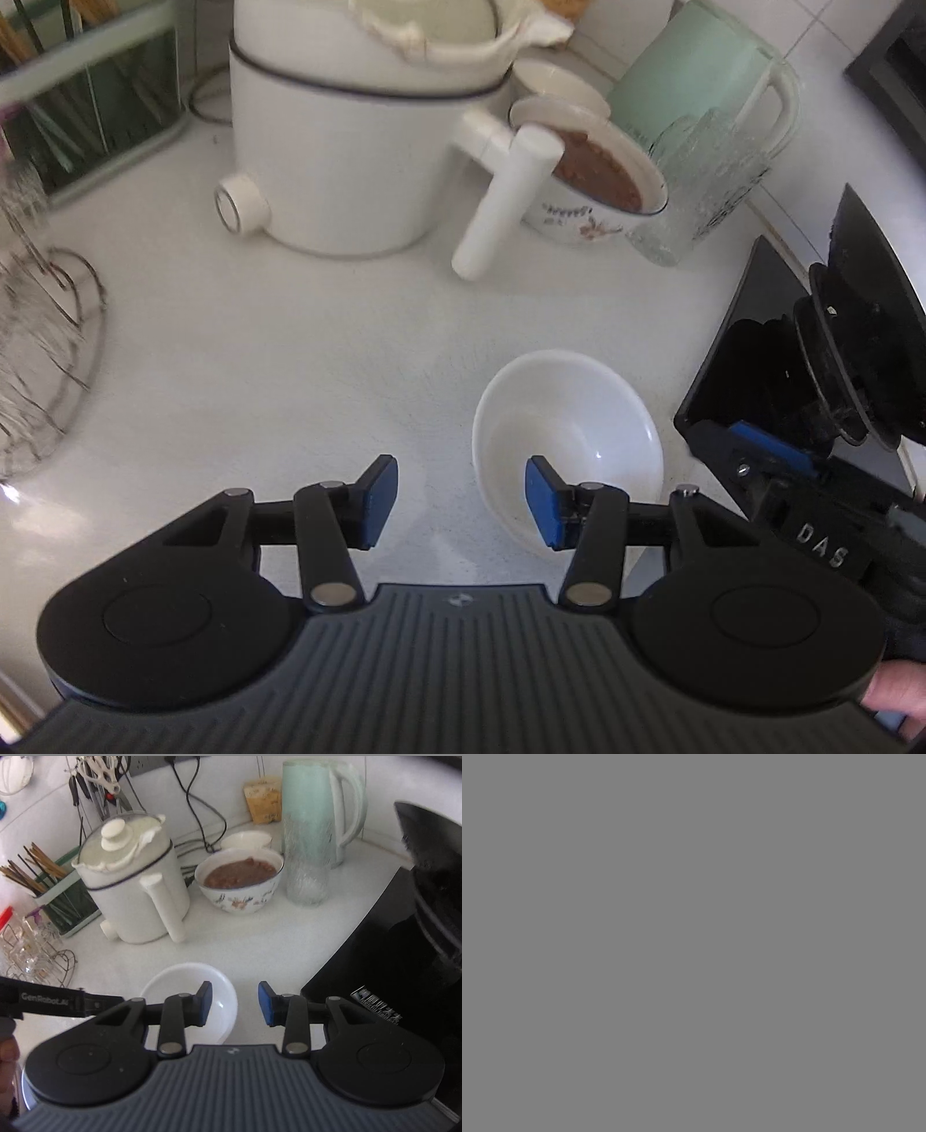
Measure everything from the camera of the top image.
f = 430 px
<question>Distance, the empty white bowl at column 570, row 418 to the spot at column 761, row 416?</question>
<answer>~225 millimetres</answer>
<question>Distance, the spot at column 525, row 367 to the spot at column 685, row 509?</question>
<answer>~152 millimetres</answer>
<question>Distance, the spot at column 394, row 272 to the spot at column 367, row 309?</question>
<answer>~36 millimetres</answer>
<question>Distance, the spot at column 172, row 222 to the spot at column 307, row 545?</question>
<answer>~285 millimetres</answer>
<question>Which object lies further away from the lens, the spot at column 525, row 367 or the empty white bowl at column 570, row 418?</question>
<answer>the empty white bowl at column 570, row 418</answer>
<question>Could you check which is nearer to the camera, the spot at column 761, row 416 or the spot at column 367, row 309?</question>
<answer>the spot at column 367, row 309</answer>
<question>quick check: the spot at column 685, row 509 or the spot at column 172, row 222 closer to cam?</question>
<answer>the spot at column 685, row 509</answer>
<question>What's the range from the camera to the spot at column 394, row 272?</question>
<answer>~289 millimetres</answer>
